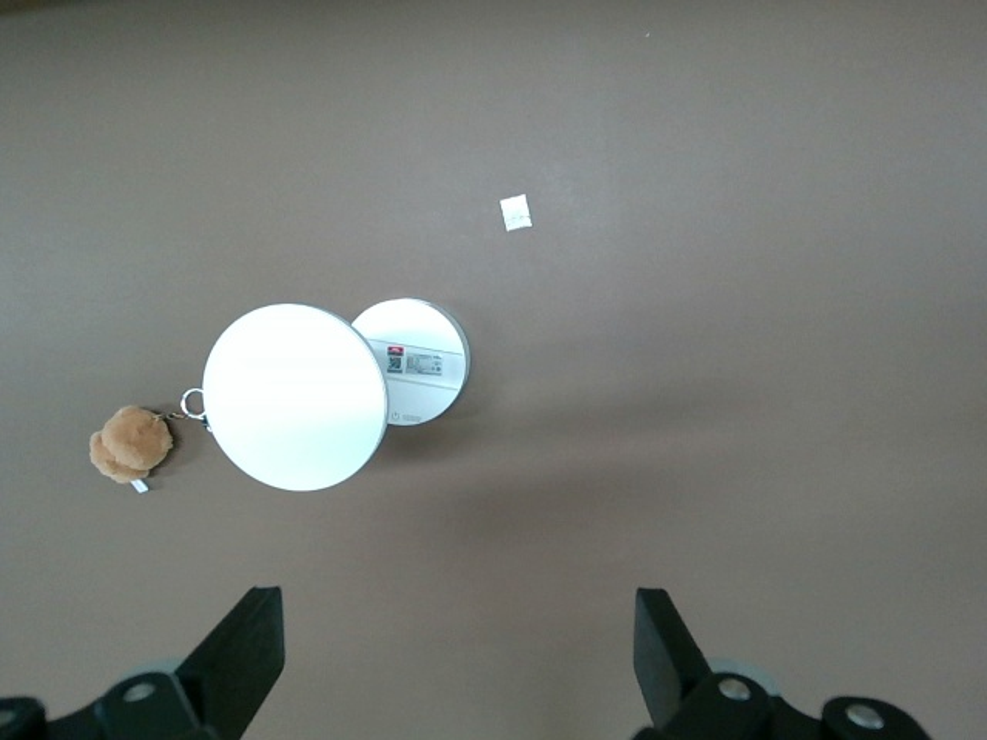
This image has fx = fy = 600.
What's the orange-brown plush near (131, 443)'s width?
roughly 7.6 centimeters

